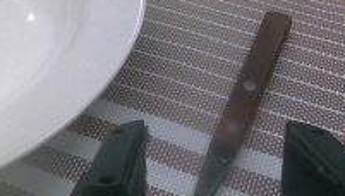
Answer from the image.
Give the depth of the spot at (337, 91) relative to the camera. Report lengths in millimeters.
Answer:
190 mm
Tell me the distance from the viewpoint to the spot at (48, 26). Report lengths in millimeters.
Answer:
203 mm
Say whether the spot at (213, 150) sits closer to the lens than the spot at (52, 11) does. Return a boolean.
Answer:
True
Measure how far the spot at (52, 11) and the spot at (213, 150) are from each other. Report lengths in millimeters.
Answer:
118 mm
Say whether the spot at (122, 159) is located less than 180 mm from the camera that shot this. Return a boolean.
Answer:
True
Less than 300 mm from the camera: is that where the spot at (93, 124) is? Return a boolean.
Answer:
True
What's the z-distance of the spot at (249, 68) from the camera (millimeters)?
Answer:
191 mm
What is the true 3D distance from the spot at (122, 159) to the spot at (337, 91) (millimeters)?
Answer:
146 mm
